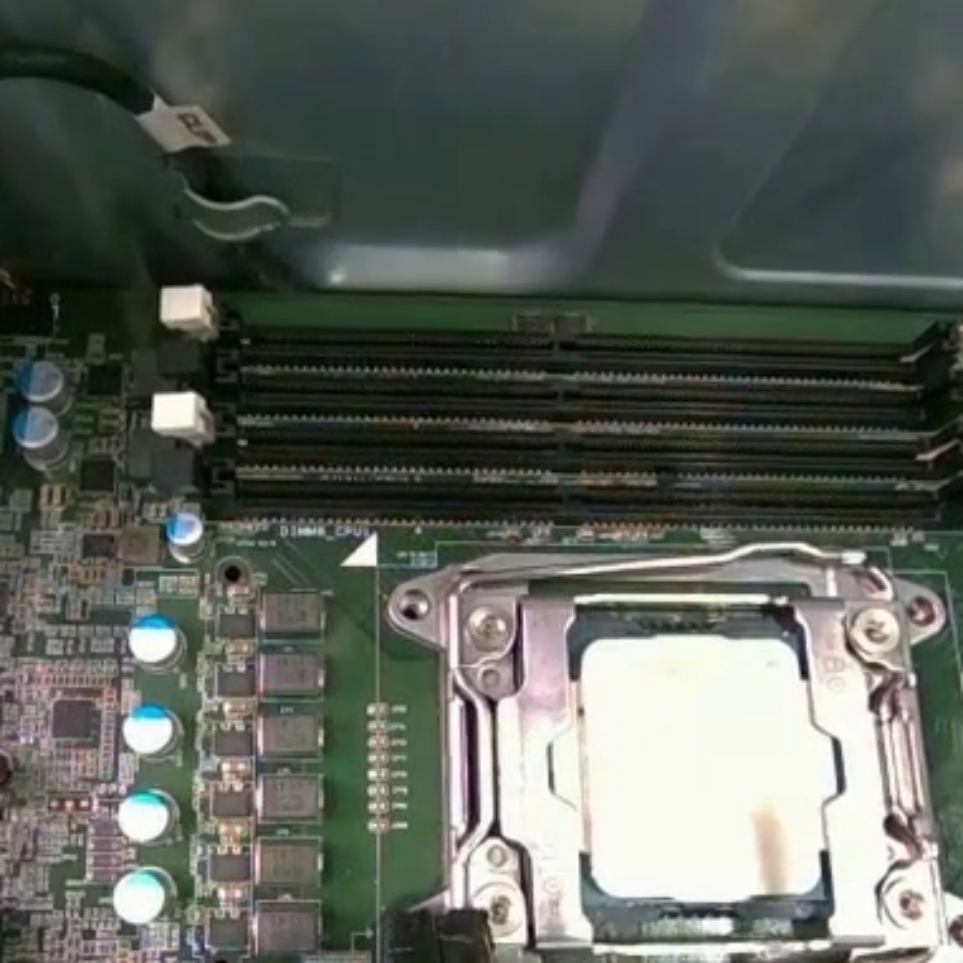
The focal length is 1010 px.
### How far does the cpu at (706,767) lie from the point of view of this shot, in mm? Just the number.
169

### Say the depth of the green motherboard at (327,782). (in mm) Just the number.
173

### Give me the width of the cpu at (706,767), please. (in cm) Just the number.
4.5

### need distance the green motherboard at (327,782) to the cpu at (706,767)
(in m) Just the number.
0.064

